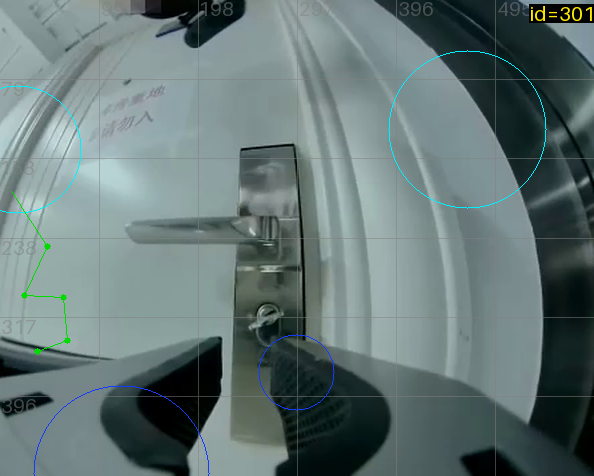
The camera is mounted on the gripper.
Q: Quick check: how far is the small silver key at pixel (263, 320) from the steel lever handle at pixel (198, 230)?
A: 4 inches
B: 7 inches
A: A
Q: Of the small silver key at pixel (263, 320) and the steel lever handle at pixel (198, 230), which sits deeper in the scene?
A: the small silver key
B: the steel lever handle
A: A
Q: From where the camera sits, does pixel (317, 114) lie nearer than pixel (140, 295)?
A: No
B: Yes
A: A
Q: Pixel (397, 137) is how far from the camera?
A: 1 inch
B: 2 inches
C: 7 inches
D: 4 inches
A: C
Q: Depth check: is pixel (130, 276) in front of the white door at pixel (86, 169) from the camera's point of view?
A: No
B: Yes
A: B
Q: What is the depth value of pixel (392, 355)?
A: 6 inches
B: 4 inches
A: A
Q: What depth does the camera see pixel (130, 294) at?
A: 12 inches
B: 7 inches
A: B
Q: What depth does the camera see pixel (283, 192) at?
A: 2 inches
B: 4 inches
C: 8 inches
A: C
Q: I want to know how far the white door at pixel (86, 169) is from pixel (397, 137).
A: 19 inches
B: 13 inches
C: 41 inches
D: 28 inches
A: A
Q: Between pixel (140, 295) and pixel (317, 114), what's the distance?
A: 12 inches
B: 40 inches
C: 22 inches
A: A
